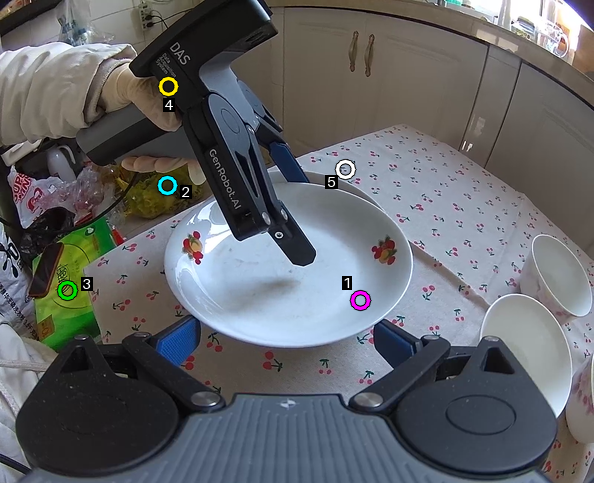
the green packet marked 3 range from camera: 18.4in
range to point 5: 14.2in
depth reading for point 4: 4.9in
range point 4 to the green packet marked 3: 22.6in
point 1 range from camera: 5.8in
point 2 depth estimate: 41.1in
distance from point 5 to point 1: 10.1in
